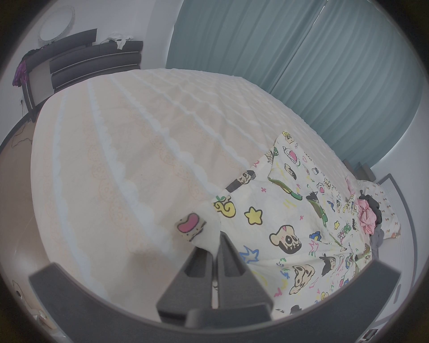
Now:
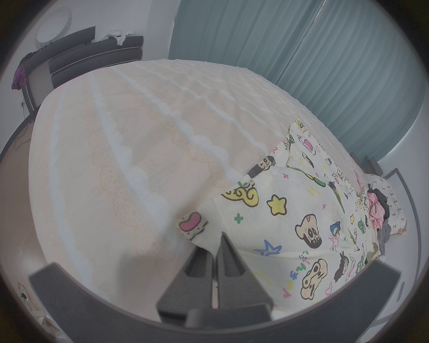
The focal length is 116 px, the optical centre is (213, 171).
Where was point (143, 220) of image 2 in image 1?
[134, 224]
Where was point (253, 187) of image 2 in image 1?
[229, 201]
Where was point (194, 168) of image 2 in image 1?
[177, 182]
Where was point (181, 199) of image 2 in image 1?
[164, 209]
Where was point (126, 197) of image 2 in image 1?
[120, 206]
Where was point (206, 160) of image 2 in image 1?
[188, 176]
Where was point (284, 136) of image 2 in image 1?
[269, 148]
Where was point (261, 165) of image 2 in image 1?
[240, 180]
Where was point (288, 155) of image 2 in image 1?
[270, 167]
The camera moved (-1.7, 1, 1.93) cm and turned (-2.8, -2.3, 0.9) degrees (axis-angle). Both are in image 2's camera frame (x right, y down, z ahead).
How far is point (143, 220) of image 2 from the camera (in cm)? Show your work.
In image 1: (134, 224)
Lens distortion: too large to triangulate
Depth by eye ≈ 7.3 cm
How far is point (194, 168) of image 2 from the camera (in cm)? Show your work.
In image 1: (177, 182)
Lens distortion: small
With the camera's turn undone = (177, 182) rotated by (2.8, 2.3, -0.9) degrees = (182, 177)
Parallax in x = 182 - 194 = -12 px
Pixels from centre = 182 - 213 = -31 px
Depth = (focal length · move right - pixels from centre · move ahead) / parallax = (116 · (-1.7) - (-31) · 1.93) / (-12) = (-197.2 - (-59.83)) / (-12) = -137.37 / (-12) = 11.4 cm
